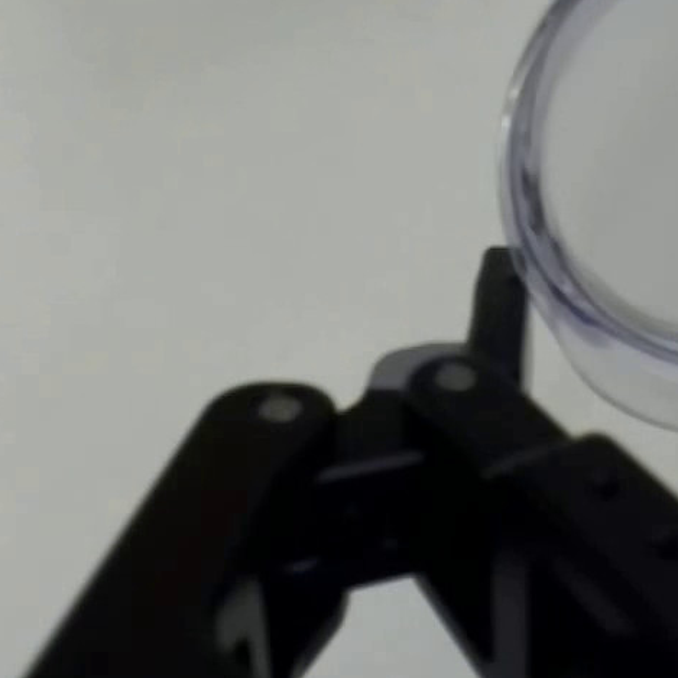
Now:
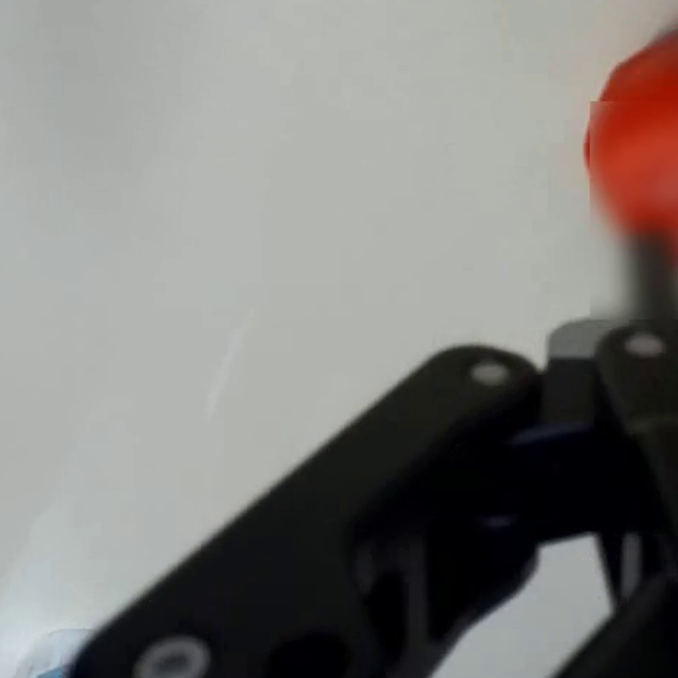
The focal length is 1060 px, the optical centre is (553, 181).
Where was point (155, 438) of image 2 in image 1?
out of view
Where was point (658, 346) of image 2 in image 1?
on the gripper
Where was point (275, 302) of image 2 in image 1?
out of view
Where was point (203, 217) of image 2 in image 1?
out of view
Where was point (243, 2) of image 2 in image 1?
out of view
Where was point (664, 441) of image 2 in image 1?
on the gripper
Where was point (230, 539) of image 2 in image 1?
on the gripper
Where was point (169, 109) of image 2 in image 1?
out of view
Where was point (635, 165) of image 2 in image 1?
moved
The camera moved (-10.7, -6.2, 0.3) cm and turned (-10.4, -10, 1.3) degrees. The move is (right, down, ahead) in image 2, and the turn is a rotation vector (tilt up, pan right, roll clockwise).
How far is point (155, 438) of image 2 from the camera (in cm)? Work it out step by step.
Match in image 1: out of view, so can't triangulate
Depth: about 37.8 cm
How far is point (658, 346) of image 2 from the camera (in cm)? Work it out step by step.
Match in image 1: it moves with the camera, so can't triangulate
Depth: about 12.7 cm
